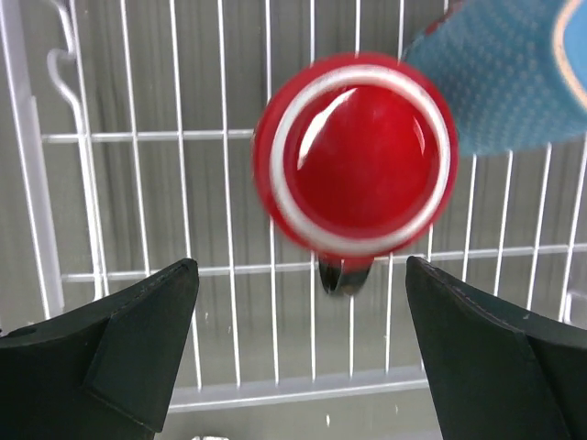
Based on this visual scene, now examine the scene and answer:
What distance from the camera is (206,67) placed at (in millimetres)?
242

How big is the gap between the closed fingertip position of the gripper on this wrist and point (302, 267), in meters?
0.13

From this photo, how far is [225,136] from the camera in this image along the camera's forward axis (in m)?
0.25

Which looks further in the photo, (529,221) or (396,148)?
(529,221)

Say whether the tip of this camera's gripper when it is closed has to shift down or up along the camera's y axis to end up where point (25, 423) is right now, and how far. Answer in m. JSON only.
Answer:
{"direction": "down", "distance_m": 0.017}

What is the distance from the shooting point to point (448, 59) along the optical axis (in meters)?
0.16

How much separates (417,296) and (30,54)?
0.904 feet

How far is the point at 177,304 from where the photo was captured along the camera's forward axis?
12.6 cm

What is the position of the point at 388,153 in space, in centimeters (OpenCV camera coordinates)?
(3.5, -2.6, 13.7)

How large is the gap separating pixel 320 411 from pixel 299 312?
0.10m

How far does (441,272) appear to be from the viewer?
123mm

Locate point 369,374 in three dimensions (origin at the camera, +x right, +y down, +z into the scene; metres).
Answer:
(0.053, 0.116, 0.268)

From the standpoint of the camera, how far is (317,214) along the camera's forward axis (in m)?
0.14

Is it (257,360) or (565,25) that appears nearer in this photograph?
(565,25)

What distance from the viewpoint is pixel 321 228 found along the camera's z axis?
13.8 cm

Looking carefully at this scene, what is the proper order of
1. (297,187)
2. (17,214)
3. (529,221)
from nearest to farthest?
1. (297,187)
2. (17,214)
3. (529,221)

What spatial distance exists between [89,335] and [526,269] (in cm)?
32.6

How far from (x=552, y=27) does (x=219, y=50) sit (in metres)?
0.19

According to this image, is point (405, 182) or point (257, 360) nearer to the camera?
point (405, 182)

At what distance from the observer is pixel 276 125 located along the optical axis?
129 millimetres

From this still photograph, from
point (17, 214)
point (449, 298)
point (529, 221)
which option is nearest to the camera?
point (449, 298)

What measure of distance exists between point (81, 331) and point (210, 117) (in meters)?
0.20

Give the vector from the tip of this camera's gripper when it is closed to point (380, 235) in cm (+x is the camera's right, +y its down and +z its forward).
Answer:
(3.1, -1.3, -0.9)

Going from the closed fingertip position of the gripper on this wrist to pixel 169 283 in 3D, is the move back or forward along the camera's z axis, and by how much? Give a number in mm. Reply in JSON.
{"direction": "back", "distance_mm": 30}

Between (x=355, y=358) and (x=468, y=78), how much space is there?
232mm

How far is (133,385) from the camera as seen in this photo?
9.5 centimetres

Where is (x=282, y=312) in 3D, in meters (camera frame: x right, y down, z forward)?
(-0.013, 0.073, 0.285)
